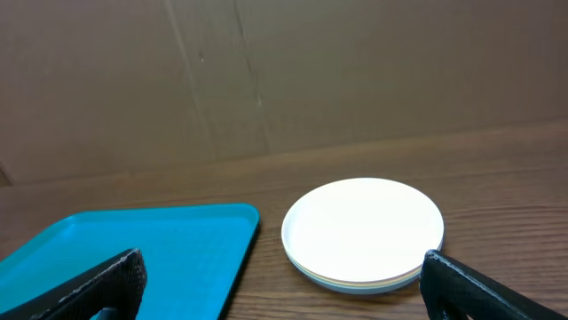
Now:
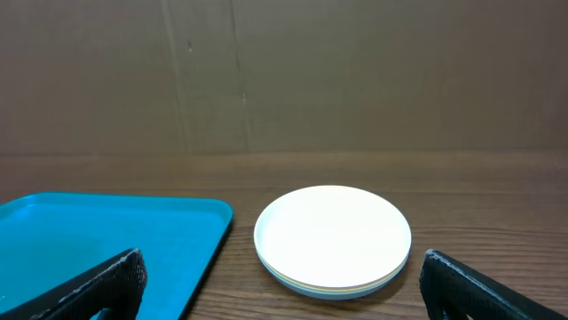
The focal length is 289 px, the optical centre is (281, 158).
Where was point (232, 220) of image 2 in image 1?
[260, 223]
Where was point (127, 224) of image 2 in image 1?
[160, 235]
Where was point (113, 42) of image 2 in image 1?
[129, 63]
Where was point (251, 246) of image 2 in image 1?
[280, 247]
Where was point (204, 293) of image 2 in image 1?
[239, 297]
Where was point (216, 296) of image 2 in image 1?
[250, 298]
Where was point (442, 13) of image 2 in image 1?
out of view
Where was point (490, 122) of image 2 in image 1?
[520, 94]
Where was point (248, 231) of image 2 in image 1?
[276, 232]
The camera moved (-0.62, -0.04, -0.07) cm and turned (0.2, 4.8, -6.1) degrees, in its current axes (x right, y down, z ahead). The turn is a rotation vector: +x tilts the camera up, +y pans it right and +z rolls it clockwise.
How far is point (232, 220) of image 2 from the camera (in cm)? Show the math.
Match in image 1: (260, 223)
Lens distortion: small
Without the rotation = (260, 223) rotated by (-0.2, -4.8, 6.1) degrees = (229, 221)
Disparity in x = 229 - 232 = -3 px, too small to triangulate
Estimated depth ~ 42.1 cm
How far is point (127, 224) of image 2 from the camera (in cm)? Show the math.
Match in image 1: (160, 235)
Lens distortion: small
Without the rotation = (160, 235) rotated by (-0.2, -4.8, 6.1) degrees = (122, 224)
Disparity in x = 122 - 127 = -5 px, too small to triangulate
Estimated depth ~ 43.2 cm
